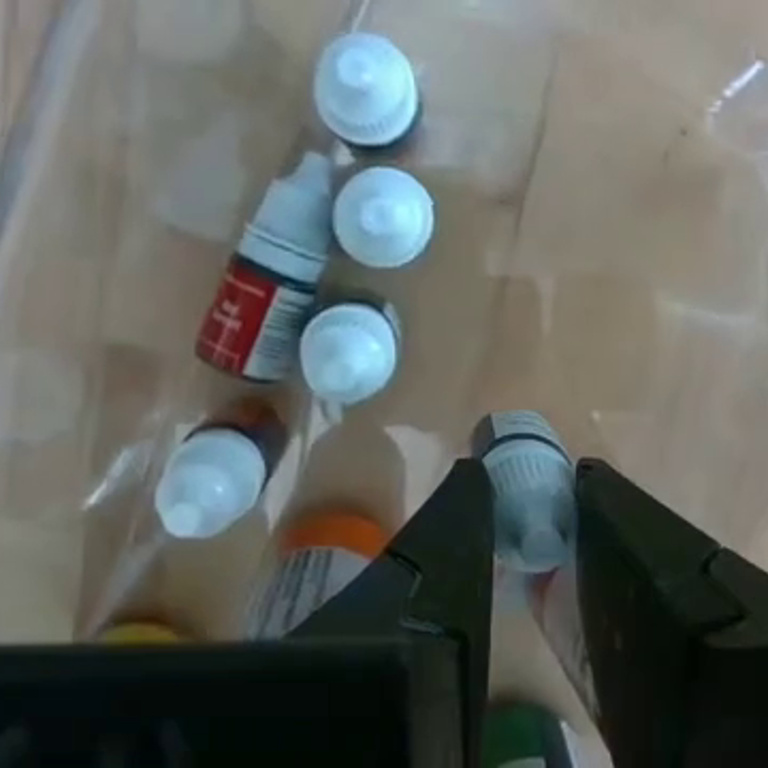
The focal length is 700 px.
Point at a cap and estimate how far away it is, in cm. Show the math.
Location: (385, 205)
Edge pixels: (382, 167), (382, 267)
Size in pixels = 267 - 167 = 100 px
True size: about 1.7 cm
Distance from the camera = focal length * true size / size in pixels = 700 * 1.7 / 100 = 11.9 cm
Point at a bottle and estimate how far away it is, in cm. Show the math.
Location: (265, 295)
Edge pixels: (238, 373), (311, 153)
Size in pixels = sqrt((311 - 238)^2 + (373 - 153)^2) = 232 px
True size: about 4.6 cm
Distance from the camera = focal length * true size / size in pixels = 700 * 4.6 / 232 = 13.9 cm
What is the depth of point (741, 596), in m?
0.066
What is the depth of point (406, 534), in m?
0.080
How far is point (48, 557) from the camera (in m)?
0.166
